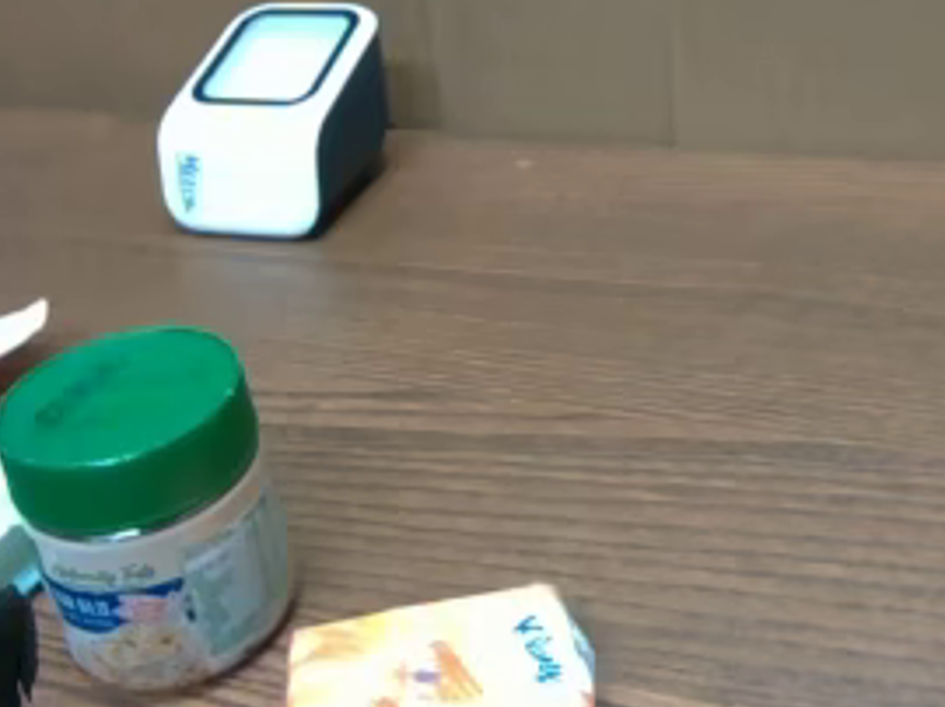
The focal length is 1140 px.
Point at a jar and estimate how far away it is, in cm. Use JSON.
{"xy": [138, 470], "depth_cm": 28.7}
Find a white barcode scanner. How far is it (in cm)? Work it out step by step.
Position in the image: (278, 117)
Edges: (162, 120), (386, 120)
Size in the image = 386 - 162 = 224 px
Real size ≈ 11.4 cm
Depth = focal length × real size / size in the image = 1140 × 11.4 / 224 = 58.0 cm
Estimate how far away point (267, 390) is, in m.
0.456
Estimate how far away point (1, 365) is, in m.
0.479
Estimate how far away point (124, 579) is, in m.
0.297
